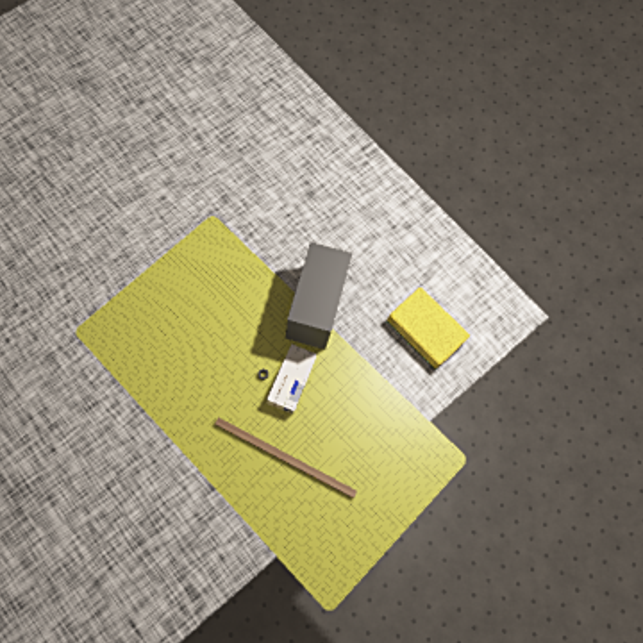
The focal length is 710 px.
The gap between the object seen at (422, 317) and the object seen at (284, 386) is 129 mm.
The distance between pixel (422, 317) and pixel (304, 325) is 205 mm.
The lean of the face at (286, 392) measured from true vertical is 74 deg.
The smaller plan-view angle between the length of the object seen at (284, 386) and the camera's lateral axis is 69 deg.
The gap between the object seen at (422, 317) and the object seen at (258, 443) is 232 mm.
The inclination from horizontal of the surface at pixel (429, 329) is 0 deg.
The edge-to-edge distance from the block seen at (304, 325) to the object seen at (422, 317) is 84 mm.
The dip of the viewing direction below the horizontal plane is 72 deg.
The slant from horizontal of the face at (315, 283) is 0 deg.
